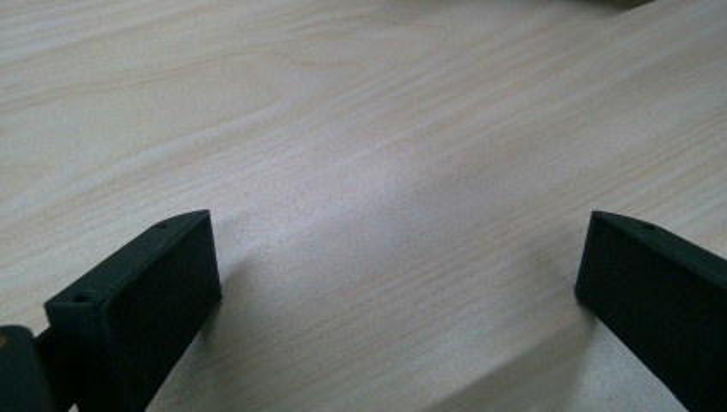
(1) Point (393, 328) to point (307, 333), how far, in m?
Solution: Approx. 0.029 metres
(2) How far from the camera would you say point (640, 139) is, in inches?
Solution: Approx. 6.3 inches
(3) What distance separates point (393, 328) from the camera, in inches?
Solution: Approx. 5.0 inches
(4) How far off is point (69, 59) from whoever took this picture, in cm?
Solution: Approx. 18.3 centimetres
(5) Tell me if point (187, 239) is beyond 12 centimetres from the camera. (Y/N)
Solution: N
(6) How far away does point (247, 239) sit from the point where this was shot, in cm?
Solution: Approx. 13.8 centimetres
